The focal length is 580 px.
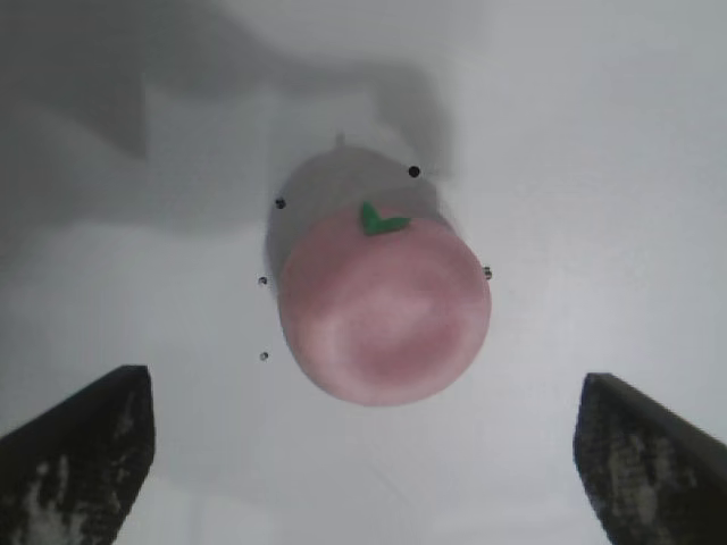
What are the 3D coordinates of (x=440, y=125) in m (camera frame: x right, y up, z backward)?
(0.025, 0.047, -0.204)

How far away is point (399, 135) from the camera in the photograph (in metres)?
0.205

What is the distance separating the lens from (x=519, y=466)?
0.738 feet

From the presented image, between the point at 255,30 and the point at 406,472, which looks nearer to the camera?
the point at 255,30

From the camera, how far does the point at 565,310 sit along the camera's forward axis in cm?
21.4

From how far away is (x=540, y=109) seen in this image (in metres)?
0.202

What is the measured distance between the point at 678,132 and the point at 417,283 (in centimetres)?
10.8

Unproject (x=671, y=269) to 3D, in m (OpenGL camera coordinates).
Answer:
(0.109, -0.003, -0.210)

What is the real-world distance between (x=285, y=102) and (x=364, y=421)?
122 mm

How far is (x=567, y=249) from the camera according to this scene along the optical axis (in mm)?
210

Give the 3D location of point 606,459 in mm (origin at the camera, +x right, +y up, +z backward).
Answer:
(45, -37, -110)

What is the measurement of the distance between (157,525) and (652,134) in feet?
0.774

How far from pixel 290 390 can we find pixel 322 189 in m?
0.077

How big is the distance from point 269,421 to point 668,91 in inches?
7.31

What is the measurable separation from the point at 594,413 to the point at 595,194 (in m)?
0.113

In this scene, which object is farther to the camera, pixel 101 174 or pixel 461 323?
pixel 101 174

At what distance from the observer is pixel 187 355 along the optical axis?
0.220m

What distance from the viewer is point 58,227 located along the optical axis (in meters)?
0.213

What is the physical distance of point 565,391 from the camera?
0.219m

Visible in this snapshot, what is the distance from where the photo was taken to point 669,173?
205 millimetres
